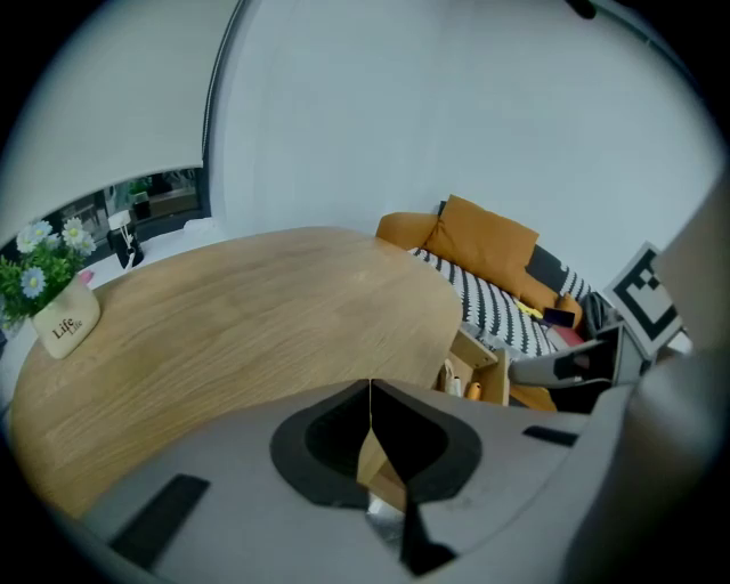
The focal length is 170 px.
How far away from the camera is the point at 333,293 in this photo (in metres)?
0.286

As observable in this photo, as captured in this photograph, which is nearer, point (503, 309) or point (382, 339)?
point (382, 339)

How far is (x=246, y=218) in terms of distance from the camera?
17.54 inches

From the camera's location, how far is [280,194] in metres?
0.486

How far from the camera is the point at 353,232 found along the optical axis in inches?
22.30

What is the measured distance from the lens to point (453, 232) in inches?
30.70

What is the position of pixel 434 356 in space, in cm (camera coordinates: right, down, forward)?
(9.5, 9.0, 22.8)

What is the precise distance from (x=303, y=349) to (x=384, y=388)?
0.132m

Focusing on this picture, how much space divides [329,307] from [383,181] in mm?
878

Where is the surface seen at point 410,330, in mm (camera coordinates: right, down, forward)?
(67, 57, 259)

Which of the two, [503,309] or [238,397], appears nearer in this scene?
[238,397]

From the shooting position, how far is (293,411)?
0.065 m

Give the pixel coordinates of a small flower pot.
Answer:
(63,321)

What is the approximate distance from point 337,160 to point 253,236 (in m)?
0.453

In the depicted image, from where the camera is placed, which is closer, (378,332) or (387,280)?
(378,332)

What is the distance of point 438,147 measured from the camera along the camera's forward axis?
32.93 inches

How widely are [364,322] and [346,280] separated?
0.358 feet

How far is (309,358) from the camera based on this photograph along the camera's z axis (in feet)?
0.603
